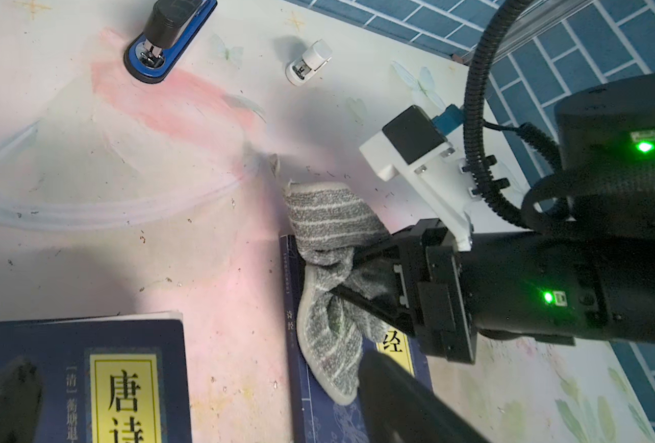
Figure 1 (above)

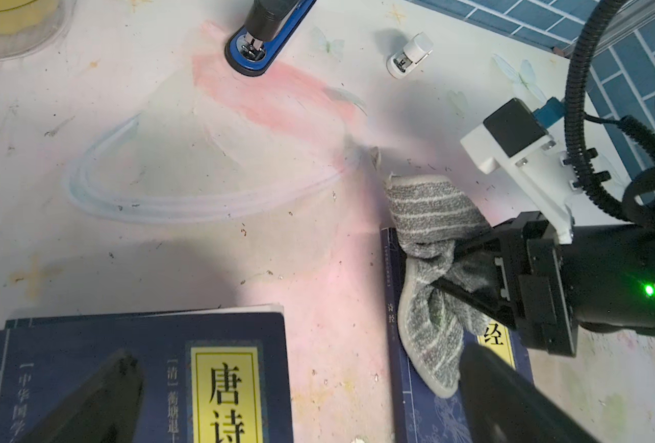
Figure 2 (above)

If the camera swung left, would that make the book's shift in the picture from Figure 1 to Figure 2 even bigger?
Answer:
yes
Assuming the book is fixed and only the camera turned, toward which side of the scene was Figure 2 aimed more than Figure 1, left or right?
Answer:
left
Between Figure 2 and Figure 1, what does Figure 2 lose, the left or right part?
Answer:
right
